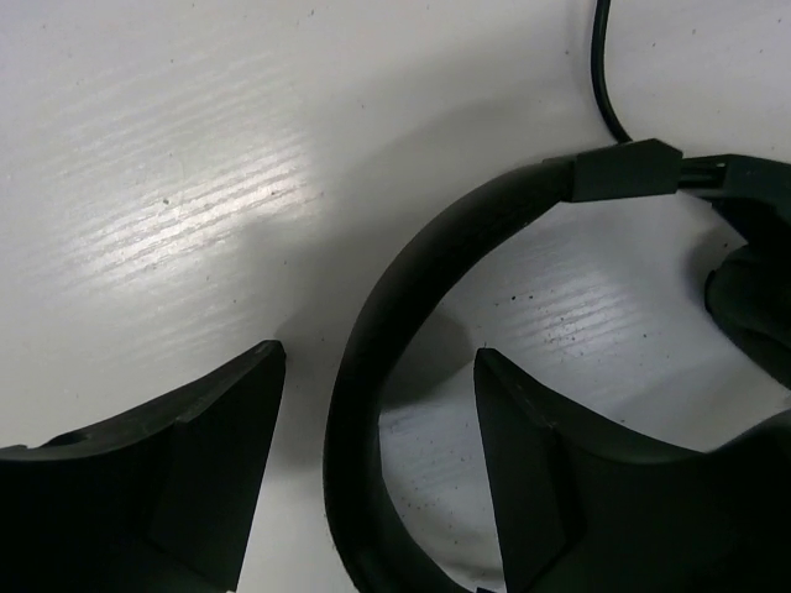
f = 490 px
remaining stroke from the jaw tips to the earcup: 8 millimeters.
